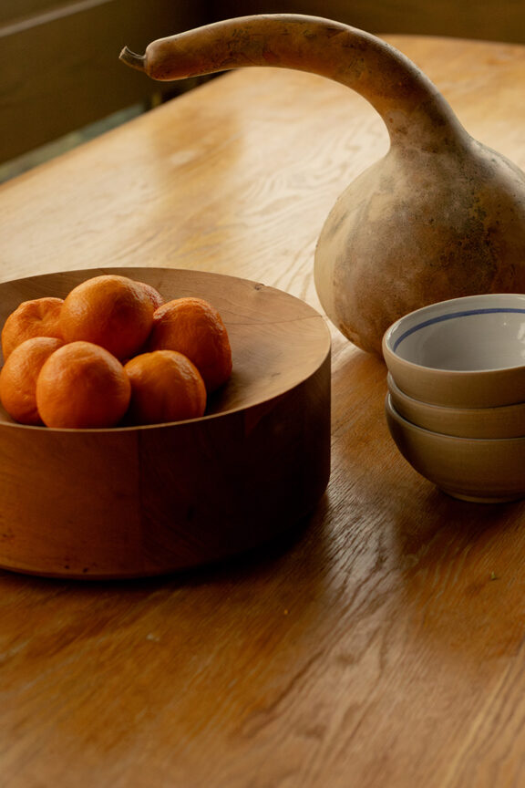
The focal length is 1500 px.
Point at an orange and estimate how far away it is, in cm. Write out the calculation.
Position in the image: (108, 314)
Edges: (62, 308), (152, 320)
Span in the image = sqrt((152 - 62)^2 + (320 - 308)^2) = 91 px
Actual span: about 6.6 cm
Depth = focal length * actual span / span in the image = 1500 * 6.6 / 91 = 108.8 cm
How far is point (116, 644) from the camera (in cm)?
98.8
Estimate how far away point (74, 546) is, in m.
1.01
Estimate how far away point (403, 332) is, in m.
1.15
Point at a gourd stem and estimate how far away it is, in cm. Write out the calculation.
Position in the image: (320, 57)
Edges: (126, 49), (451, 109)
Span in the image = sqrt((451 - 126)^2 + (109 - 49)^2) = 330 px
Actual span: about 27.3 cm
Depth = focal length * actual span / span in the image = 1500 * 27.3 / 330 = 124.1 cm
